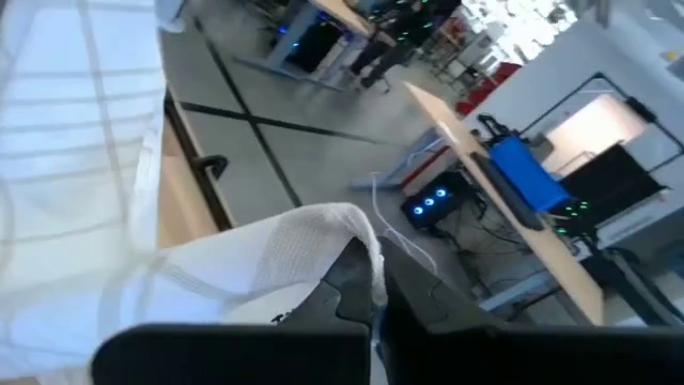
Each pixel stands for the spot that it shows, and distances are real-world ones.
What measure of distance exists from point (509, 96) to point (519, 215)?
237.6 centimetres

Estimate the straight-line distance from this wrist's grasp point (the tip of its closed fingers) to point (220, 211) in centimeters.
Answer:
60.1

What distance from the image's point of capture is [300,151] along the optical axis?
2498mm

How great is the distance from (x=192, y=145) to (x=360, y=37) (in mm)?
2909

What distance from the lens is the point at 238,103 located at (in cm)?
236.1

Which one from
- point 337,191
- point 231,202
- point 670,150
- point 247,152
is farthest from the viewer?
point 670,150

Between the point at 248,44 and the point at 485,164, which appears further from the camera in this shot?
the point at 248,44

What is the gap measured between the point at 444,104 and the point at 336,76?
1385 mm

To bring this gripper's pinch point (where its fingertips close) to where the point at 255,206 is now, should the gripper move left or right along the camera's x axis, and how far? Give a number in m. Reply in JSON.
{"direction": "left", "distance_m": 0.454}

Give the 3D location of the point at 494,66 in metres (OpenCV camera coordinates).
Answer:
(1.923, -1.562, 4.272)

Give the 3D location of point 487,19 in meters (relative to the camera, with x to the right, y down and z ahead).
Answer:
(1.833, -2.134, 4.239)

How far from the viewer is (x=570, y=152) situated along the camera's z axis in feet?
11.049

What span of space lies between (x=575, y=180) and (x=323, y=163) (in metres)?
2.365

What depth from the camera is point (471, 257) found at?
11.129 feet

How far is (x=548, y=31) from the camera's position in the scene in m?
3.865

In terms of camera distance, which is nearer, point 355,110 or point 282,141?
point 282,141

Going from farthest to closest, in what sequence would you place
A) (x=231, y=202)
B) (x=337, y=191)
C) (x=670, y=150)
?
(x=670, y=150) → (x=337, y=191) → (x=231, y=202)

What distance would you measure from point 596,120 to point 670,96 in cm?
65.7

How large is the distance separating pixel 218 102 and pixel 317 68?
1612 millimetres

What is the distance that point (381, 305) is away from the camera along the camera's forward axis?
8.7 cm

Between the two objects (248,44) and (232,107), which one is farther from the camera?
(248,44)

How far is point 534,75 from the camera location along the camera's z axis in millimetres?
3838

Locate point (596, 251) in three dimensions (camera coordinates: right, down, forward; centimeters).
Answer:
(205.1, 47.2, 272.8)

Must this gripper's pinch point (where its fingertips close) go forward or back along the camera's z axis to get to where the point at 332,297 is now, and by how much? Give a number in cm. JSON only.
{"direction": "back", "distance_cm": 4.5}

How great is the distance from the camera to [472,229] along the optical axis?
3.458m

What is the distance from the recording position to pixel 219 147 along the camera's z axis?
194.8cm

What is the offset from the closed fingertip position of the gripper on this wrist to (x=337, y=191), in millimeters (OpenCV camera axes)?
(-27, -23, 2374)
